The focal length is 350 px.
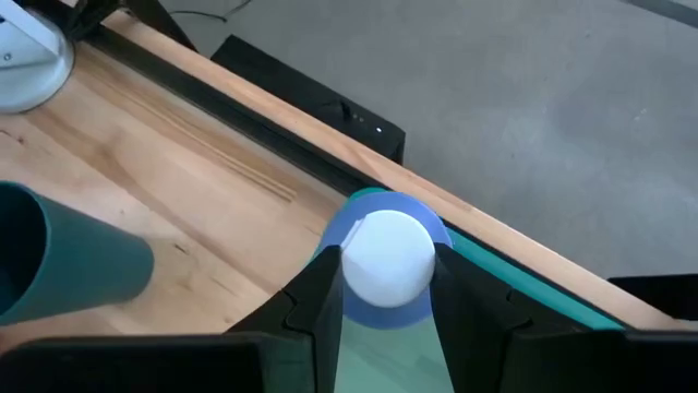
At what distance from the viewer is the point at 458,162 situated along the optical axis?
1.153 m

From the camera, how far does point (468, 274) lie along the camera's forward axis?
81mm

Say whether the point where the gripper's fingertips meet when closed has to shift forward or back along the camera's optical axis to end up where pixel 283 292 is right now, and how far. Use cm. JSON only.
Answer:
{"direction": "back", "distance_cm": 3.6}

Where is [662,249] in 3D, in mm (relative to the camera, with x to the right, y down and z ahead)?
(892, 156, 1014)

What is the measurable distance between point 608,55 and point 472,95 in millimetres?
486

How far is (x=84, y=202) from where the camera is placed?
0.305 m

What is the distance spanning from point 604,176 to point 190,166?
3.963ft

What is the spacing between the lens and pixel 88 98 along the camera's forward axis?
33.3 cm

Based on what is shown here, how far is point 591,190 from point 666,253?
262mm

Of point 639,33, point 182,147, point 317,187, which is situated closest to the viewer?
point 317,187

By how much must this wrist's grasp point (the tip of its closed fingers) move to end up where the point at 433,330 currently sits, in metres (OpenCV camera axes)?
(0.045, 0.078, 0.142)

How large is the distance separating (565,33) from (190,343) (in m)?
1.547

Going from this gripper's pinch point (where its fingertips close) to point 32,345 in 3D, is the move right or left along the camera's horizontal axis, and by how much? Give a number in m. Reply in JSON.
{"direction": "left", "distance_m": 0.042}

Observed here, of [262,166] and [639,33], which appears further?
[639,33]

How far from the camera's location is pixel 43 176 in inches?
12.45

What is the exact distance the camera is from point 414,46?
4.235ft

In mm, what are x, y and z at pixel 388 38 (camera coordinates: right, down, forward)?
(124, -586, 1312)

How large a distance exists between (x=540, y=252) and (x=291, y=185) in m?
0.197

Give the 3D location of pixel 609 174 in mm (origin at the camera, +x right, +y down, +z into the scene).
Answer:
(790, -68, 1089)

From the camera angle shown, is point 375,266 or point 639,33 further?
point 639,33

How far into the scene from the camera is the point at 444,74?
4.088ft

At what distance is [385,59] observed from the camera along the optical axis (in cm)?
128.9

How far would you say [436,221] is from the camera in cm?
11.8

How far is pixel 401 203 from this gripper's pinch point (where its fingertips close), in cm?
1.8

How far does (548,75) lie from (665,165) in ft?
1.486

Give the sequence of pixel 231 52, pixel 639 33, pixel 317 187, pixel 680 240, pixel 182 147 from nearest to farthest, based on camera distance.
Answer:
pixel 317 187 → pixel 182 147 → pixel 231 52 → pixel 680 240 → pixel 639 33
